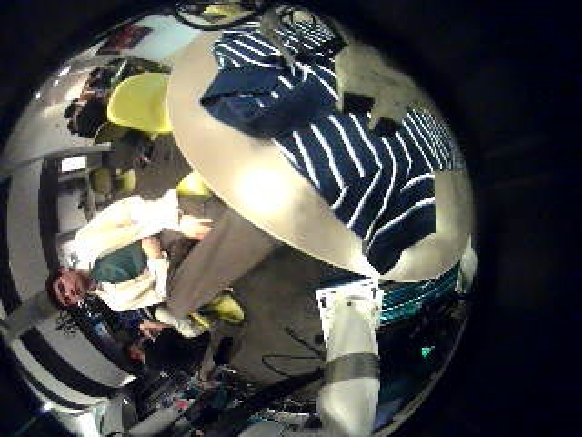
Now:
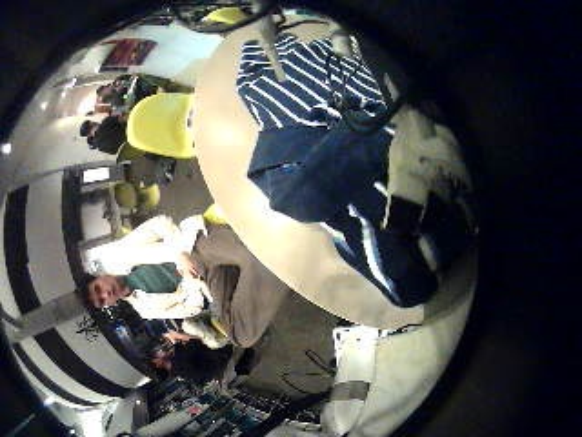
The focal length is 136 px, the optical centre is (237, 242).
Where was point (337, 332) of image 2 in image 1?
[321, 295]
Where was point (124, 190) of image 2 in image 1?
[99, 175]
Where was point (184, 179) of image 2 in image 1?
[161, 162]
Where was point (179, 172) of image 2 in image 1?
[156, 155]
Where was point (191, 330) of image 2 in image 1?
[165, 318]
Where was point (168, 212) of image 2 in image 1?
[141, 195]
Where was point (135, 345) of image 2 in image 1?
[116, 342]
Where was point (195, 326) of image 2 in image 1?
[168, 314]
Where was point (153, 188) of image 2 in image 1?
[129, 173]
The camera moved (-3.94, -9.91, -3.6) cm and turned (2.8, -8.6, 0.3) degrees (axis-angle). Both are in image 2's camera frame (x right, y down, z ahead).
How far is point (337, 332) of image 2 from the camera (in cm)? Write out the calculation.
Same point in image 1: (321, 295)
Lens distortion: too large to triangulate
Depth by eye ≈ 23.5 cm
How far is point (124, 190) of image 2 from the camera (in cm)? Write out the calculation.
Same point in image 1: (99, 175)
Lens distortion: too large to triangulate
Depth by eye ≈ 172.5 cm
